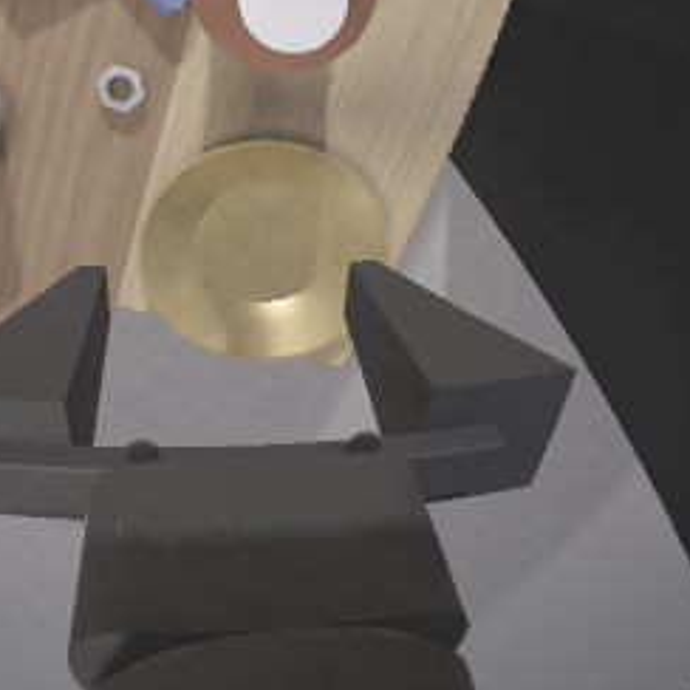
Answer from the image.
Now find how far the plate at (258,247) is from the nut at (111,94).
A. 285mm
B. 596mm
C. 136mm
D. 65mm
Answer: C
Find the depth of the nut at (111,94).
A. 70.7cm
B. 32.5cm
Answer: B
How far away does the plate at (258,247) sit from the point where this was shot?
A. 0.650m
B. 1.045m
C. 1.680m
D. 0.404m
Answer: D
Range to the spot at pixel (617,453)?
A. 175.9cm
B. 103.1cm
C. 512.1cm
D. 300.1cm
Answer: A
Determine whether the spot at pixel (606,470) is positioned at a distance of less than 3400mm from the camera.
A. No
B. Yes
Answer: B
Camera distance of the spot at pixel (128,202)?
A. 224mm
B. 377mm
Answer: B
